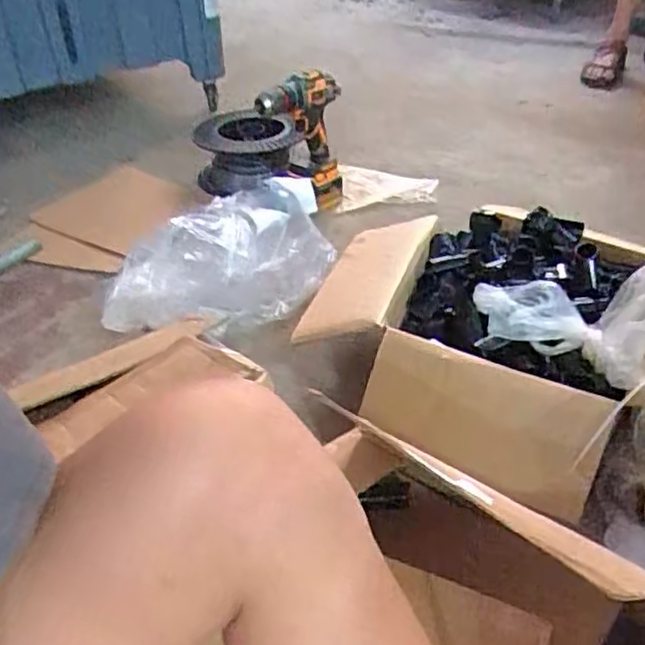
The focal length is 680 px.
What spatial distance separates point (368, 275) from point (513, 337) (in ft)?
0.87

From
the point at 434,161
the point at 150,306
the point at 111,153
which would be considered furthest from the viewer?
the point at 111,153

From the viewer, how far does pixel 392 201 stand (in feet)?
4.55

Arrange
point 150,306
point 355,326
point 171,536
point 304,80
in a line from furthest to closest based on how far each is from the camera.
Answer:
1. point 304,80
2. point 150,306
3. point 355,326
4. point 171,536

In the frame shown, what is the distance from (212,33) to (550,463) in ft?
5.18

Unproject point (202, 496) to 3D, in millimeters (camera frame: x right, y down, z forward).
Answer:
(-61, 89, 344)

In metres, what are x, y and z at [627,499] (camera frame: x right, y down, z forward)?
(0.312, 0.181, 0.683)

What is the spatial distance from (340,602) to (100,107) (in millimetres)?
1687

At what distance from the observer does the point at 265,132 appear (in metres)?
1.46

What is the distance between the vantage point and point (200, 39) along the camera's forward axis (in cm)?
183.4

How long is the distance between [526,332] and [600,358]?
0.269 feet

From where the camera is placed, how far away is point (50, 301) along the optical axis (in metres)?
1.15

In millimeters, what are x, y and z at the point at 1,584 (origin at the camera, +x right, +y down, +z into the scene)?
(-168, 137, 354)

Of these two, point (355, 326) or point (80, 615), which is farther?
point (355, 326)

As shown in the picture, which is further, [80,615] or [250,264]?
[250,264]

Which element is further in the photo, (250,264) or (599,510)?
(250,264)

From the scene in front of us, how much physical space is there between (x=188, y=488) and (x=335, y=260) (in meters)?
0.75

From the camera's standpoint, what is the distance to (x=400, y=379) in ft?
2.64

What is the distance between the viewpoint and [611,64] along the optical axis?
6.065 feet

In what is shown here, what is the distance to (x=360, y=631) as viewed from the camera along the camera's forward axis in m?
0.36

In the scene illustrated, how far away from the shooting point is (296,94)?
1.31 metres

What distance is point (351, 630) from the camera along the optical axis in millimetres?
362

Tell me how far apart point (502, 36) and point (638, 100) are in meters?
0.95
